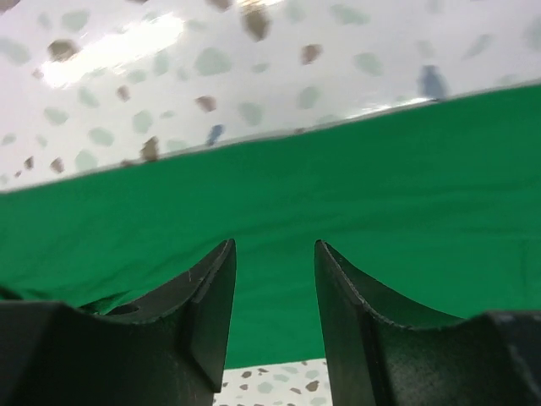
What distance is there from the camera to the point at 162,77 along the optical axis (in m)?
0.194

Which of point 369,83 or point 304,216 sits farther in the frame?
point 304,216

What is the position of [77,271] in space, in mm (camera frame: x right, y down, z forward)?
(-167, 53, 275)

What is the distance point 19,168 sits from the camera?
0.770 feet

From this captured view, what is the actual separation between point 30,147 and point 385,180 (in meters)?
0.241

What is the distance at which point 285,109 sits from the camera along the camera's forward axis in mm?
197

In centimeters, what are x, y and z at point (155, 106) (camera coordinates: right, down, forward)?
(-7.4, -6.3, 20.3)

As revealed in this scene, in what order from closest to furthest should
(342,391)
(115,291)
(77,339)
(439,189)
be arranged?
(77,339) → (342,391) → (439,189) → (115,291)

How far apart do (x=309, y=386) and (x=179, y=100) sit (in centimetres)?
29.7

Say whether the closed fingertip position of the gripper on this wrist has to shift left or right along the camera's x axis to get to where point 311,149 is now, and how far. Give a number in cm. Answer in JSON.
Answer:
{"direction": "right", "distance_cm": 2.3}

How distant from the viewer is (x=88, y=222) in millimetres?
249

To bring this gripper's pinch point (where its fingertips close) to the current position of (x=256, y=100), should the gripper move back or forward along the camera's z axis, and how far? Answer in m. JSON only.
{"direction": "forward", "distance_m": 0.047}

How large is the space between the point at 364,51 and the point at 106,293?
271mm

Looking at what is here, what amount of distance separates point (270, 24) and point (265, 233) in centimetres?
13.4

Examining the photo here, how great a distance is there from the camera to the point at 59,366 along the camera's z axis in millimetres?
35

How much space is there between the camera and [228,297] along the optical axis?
0.415ft

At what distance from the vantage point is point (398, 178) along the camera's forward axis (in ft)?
0.697

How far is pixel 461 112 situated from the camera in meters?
0.188

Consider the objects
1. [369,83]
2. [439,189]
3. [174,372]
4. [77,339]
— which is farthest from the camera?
[439,189]

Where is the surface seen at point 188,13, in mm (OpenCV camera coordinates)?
(-48, -104, 176)

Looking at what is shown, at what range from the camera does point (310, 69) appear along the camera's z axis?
185mm

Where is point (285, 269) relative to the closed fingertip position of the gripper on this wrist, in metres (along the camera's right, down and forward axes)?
(0.008, 0.029, 0.109)

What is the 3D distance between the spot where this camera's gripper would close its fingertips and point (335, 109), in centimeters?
9.5

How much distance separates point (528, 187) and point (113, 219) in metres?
0.284

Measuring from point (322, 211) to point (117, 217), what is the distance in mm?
151

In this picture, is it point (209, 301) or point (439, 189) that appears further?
point (439, 189)

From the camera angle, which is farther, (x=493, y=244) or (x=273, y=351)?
(x=273, y=351)
